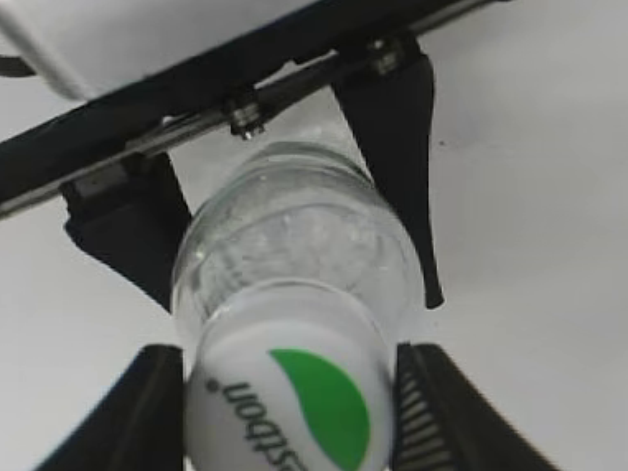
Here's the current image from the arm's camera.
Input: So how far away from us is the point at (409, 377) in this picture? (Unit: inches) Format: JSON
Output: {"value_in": 4.2}
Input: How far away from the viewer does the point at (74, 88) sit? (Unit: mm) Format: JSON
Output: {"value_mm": 124}
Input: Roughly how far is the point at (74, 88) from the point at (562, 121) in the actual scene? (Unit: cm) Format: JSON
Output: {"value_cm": 21.1}
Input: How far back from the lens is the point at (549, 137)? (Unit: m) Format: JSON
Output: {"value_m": 0.292}
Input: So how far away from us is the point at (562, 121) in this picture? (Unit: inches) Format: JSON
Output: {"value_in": 11.5}
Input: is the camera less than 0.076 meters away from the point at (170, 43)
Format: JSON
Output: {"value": false}
